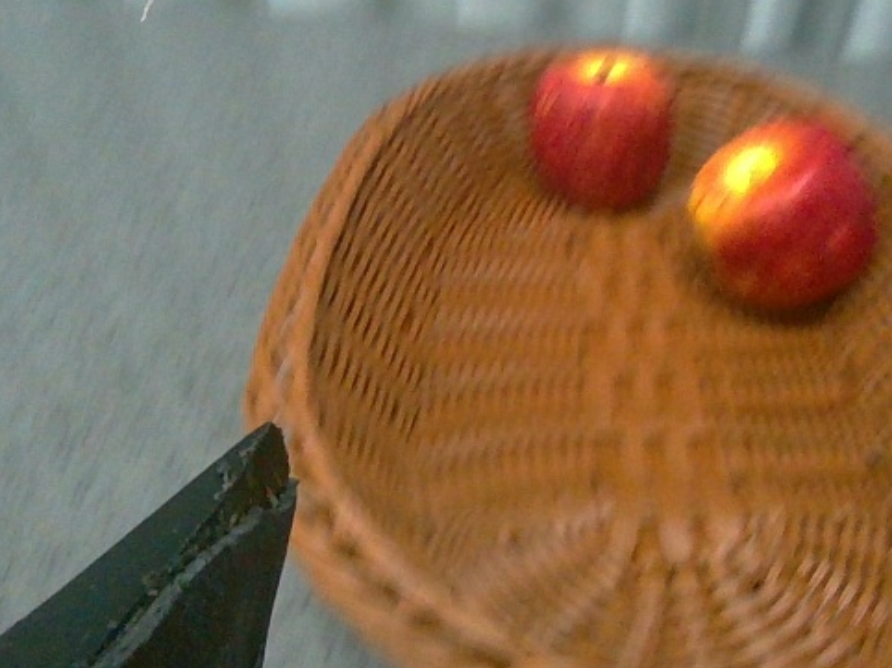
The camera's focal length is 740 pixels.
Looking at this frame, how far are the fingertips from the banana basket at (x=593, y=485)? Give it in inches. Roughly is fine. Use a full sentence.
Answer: From the end effector fingertips to the banana basket at (x=593, y=485) it is 5 inches.
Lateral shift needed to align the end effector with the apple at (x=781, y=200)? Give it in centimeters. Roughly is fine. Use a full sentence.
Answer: Relative to the jaws, the side-to-side position of the apple at (x=781, y=200) is 9 centimeters right.
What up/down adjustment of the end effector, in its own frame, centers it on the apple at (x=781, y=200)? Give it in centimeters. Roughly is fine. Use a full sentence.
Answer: The up/down offset of the apple at (x=781, y=200) from the tool axis, in the gripper frame, is 4 centimeters down.
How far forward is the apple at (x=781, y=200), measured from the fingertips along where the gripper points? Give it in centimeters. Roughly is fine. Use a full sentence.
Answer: Ignoring sideways offset, the apple at (x=781, y=200) is ahead of the fingertips along the gripper's axis by 16 centimeters.
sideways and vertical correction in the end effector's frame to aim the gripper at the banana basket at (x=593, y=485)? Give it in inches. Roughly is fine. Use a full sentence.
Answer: To line the gripper up with the banana basket at (x=593, y=485) in its own frame, it should move 1 inch right and 4 inches down.
